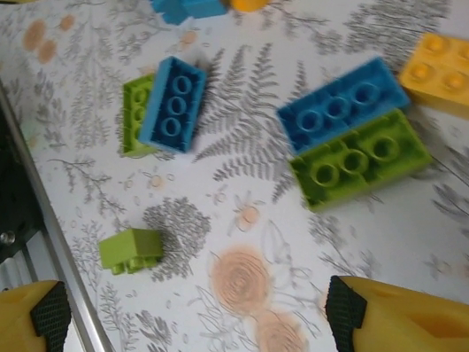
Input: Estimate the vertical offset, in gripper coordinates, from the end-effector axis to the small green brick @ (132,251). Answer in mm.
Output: You'd move 77 mm down.
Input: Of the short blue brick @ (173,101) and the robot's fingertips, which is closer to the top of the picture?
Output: The short blue brick @ (173,101) is closer to the top edge than the robot's fingertips.
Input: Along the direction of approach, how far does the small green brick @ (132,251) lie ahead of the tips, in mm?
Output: Estimated 112 mm.
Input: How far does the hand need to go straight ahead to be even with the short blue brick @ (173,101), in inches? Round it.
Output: 7 in in the pointing direction.
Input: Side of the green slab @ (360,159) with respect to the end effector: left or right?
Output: Right, I think.
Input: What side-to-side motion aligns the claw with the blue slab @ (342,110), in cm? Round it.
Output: 8 cm right, roughly.
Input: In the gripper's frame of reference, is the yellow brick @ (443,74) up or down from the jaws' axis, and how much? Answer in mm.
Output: The gripper should go 39 mm up.
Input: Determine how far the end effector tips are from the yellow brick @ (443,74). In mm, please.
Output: 170 mm away.
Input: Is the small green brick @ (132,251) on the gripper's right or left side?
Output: Left!
